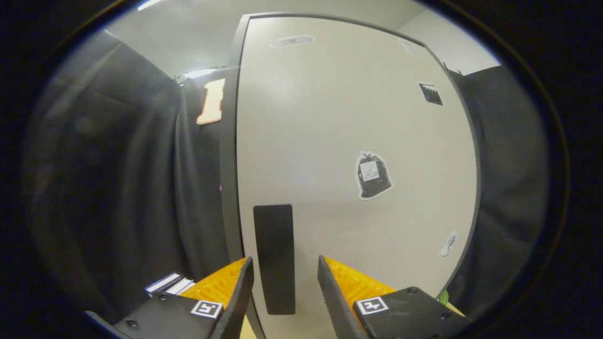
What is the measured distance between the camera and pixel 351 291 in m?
0.075

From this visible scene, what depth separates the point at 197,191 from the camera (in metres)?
0.765

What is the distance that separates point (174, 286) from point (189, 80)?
3.991 feet

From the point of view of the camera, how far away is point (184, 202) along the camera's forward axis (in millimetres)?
764

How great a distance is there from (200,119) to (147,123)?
0.958 feet

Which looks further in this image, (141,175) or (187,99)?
(187,99)

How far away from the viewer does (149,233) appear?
570 millimetres

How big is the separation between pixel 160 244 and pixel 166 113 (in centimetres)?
79.7

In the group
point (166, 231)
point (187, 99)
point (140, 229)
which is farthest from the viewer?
point (187, 99)

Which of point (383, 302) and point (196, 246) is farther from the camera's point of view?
point (196, 246)

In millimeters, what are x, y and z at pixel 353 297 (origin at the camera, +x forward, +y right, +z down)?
(68, 29, 75)

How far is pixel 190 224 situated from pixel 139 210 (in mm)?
291

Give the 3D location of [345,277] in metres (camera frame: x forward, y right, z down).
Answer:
(0.093, 0.030, 0.078)

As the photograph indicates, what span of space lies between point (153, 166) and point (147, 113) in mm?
314

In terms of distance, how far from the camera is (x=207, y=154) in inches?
30.78

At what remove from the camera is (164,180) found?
72.0 centimetres

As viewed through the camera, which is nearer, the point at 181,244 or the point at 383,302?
the point at 383,302

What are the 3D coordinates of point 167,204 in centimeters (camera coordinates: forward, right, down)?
(71.8, -68.6, 18.9)

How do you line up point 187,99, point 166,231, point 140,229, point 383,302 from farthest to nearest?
point 187,99 → point 166,231 → point 140,229 → point 383,302

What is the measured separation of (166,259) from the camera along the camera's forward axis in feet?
2.007

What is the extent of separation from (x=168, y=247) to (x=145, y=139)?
64.0 centimetres

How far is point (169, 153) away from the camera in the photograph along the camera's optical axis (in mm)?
767

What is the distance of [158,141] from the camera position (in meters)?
0.685
